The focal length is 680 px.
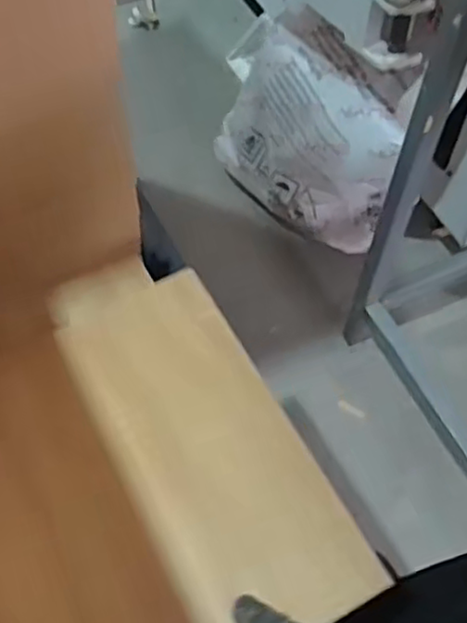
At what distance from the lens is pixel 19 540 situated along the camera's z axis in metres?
0.59

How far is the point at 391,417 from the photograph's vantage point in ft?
3.76

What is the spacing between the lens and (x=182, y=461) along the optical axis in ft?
2.08

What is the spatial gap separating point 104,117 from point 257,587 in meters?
0.54

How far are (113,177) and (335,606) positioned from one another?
1.697 feet

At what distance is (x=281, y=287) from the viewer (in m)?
1.26

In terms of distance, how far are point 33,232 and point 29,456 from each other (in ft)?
0.92

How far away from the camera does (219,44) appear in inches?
75.76

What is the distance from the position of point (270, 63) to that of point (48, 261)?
2.349ft

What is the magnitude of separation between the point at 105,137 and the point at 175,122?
3.007ft

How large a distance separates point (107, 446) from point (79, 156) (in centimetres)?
34.8

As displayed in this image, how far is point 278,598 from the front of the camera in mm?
563

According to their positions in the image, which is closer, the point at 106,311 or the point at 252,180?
the point at 106,311

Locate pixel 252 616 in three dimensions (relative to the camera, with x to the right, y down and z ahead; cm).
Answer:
(1.5, 24.1, 54.4)

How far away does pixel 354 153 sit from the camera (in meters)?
1.17

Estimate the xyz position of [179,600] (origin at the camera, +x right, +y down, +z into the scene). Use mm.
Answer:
(-45, 239, 569)

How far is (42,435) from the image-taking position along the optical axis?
650mm

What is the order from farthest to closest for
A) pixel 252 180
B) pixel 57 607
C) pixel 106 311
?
pixel 252 180 > pixel 106 311 > pixel 57 607

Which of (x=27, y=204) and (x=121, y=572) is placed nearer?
(x=121, y=572)

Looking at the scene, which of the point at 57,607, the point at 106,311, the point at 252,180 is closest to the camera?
the point at 57,607

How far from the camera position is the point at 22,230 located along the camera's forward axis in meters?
0.79

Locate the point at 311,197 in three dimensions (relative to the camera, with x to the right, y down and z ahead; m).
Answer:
(0.149, -0.216, 1.298)
